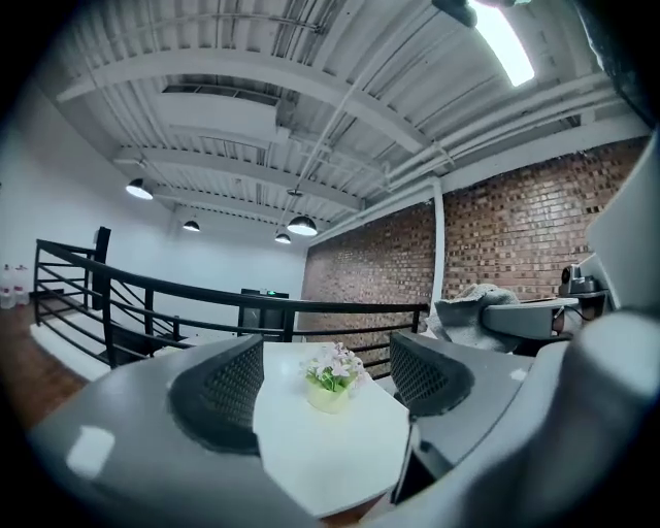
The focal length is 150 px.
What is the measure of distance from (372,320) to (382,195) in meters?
2.48

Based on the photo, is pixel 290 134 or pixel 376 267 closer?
pixel 290 134

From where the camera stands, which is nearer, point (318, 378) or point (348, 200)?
point (318, 378)

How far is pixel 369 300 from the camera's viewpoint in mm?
2739

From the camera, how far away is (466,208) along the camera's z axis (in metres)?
1.41

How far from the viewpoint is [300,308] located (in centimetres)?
106.4

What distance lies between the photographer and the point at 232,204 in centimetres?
400.1

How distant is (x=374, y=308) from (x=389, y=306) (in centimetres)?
18.2

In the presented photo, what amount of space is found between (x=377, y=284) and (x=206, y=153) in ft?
12.99

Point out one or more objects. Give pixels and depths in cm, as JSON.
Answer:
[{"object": "flower pot", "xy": [330, 380], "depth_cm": 38.9}]

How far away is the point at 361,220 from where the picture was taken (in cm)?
347.2

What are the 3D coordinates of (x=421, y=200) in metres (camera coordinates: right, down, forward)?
(1.363, -0.896, 2.034)

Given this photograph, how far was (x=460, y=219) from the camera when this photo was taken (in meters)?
1.48

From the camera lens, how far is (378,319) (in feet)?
7.93

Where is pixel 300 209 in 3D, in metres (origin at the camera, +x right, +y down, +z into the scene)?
(-0.887, -1.565, 4.601)

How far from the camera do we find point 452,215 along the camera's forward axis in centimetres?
158.3

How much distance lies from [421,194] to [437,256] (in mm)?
1080
